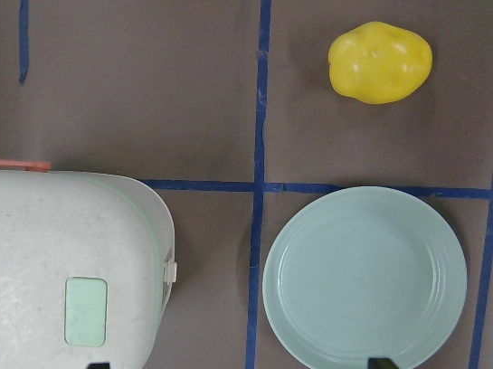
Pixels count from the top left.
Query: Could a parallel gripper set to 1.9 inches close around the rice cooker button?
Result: Yes.
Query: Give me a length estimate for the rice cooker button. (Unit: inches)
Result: 1.8 inches.
